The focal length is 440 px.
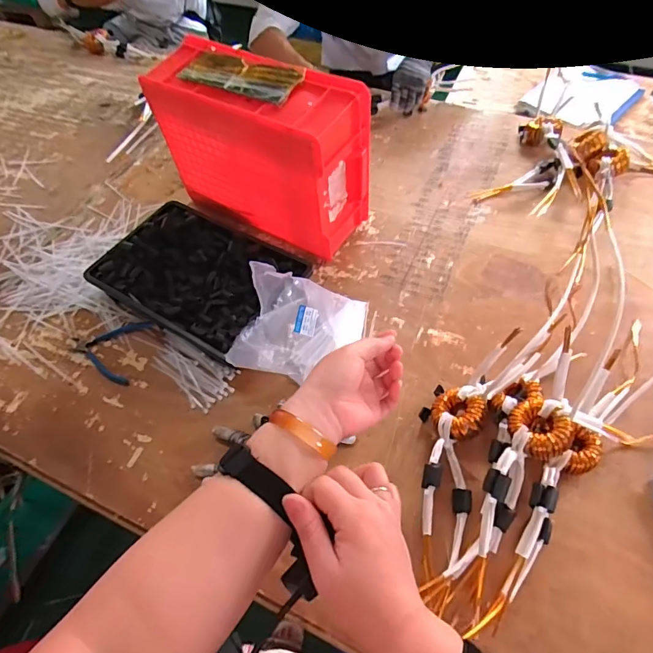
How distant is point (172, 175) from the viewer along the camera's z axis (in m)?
1.075

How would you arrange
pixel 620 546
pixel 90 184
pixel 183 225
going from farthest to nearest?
pixel 90 184
pixel 183 225
pixel 620 546

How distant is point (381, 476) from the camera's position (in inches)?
13.66

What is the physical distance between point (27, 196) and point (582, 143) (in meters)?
1.301

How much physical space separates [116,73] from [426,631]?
1.621 metres

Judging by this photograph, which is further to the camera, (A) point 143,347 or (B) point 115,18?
(B) point 115,18

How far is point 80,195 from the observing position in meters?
1.069

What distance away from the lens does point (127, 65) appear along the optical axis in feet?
4.512

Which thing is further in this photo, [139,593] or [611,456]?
[611,456]

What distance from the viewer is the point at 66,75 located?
4.505 ft

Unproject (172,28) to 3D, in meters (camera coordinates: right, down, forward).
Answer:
(-0.540, -1.045, 1.534)

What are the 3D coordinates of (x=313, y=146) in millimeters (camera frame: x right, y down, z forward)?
(-20, -272, 662)

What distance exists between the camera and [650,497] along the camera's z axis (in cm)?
61.2

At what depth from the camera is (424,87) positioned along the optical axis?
1.079m

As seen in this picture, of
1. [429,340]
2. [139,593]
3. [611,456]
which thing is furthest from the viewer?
[429,340]

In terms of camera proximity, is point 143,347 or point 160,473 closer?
point 160,473

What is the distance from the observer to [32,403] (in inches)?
29.38

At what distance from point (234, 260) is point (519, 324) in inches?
21.33

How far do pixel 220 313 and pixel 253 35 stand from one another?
81.3cm

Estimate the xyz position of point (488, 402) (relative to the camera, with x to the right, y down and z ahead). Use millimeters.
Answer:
(246, 116, 663)

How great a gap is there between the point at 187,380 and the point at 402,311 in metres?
0.405

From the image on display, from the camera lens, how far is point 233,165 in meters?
0.797

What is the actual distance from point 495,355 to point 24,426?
76.0 centimetres
